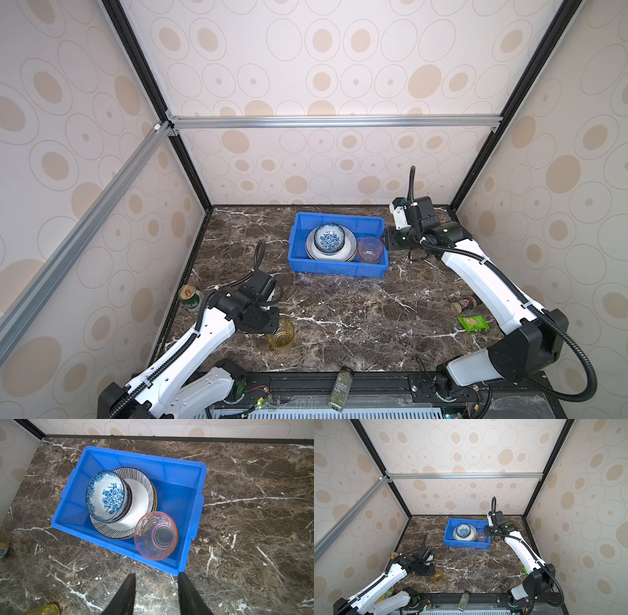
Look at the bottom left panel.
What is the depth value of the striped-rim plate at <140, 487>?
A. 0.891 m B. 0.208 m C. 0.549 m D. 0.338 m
D.
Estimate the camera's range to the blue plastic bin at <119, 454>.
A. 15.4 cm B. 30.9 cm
B.
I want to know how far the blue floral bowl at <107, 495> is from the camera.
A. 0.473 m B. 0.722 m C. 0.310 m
C.
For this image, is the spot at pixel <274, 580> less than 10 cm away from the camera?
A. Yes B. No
B.
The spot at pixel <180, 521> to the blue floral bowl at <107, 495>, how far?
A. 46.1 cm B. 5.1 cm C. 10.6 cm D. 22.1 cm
D.
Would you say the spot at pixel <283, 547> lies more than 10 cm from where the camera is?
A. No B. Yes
B.
